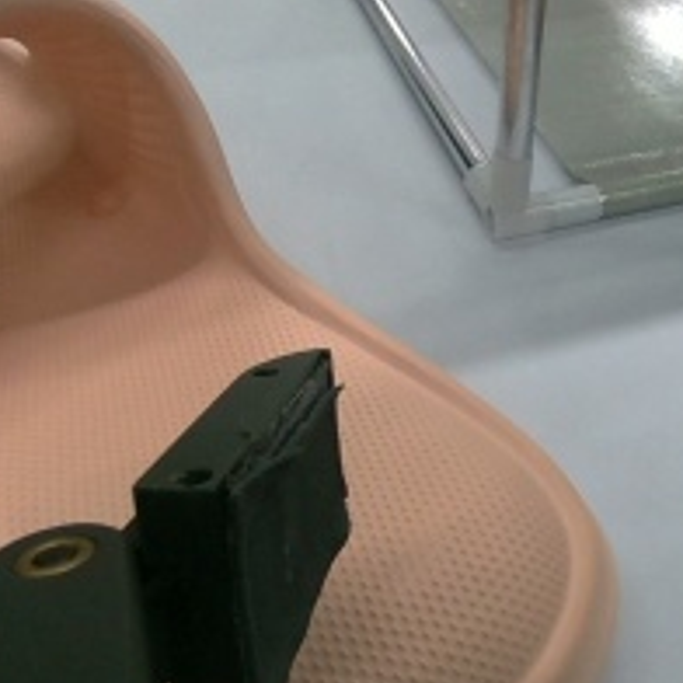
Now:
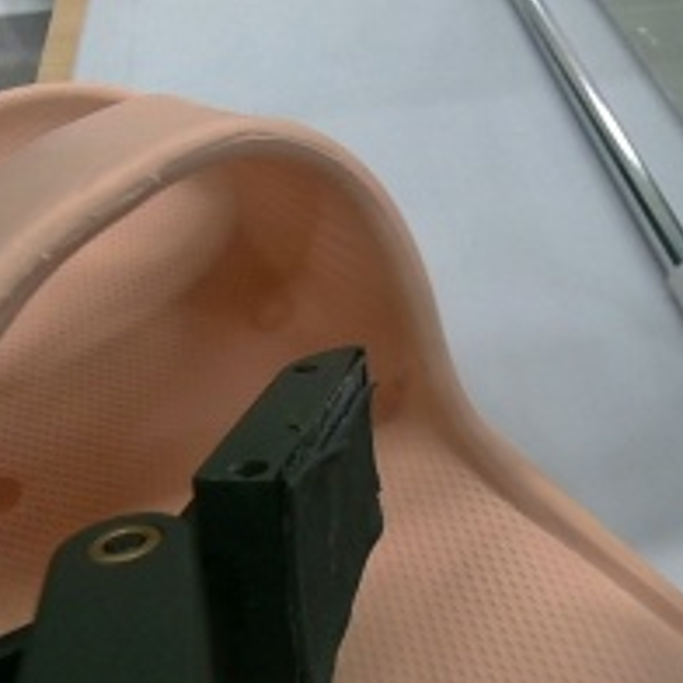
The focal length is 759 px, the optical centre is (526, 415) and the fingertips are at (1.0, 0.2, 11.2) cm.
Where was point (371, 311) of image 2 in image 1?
[186, 188]
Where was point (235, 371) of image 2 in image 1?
[76, 248]
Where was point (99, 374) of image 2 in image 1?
out of view
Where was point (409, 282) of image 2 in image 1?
[206, 143]
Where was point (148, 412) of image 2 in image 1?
out of view
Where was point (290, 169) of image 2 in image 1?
[92, 43]
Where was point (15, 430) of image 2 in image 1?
out of view
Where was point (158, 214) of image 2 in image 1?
[0, 132]
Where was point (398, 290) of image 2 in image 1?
[197, 154]
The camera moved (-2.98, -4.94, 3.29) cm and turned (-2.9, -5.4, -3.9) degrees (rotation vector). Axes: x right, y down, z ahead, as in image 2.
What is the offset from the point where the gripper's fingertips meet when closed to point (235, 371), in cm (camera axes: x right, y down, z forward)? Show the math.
In image 1: (76, 248)
Lens distortion: small
Without the rotation = (76, 248) rotated by (2.9, 5.4, 3.9) degrees = (176, 189)
Shift in y = 189 - 371 = -182 px
Pixels from centre = 189 - 415 = -226 px
Depth = (focal length * move down - pixels from centre * move ahead) / shift = (759 * (-4.94) - (-226) * 3.29) / (-182) = (-3749.46 - (-743.54)) / (-182) = -3005.92 / (-182) = 16.5 cm
Right of the camera = (x - centre x) * depth / focal length = (235 - 526) * 16.5 / 759 = -6.3 cm
Down from the camera = (y - centre y) * depth / focal length = (371 - 415) * 16.5 / 759 = -1.0 cm
Offset = (right, down, depth) - fingertips = (-6.3, -1.0, 16.5) - (1.0, 0.2, 11.2) = (-7.3, -1.2, 5.3) cm
Would the fingertips close on that exact spot? no
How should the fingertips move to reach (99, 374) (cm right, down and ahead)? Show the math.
In image 1: out of view, so can't triangulate
Estimated depth ≈ 16.0 cm
Right of the camera = (x - centre x) * depth / focal length = (99 - 526) * 16.0 / 759 = -9.0 cm
Down from the camera = (y - centre y) * depth / focal length = (374 - 415) * 16.0 / 759 = -0.9 cm
Offset = (right, down, depth) - fingertips = (-9.0, -0.9, 16.0) - (1.0, 0.2, 11.2) = (-10.0, -1.1, 4.8) cm
Would the fingertips close on that exact spot? no
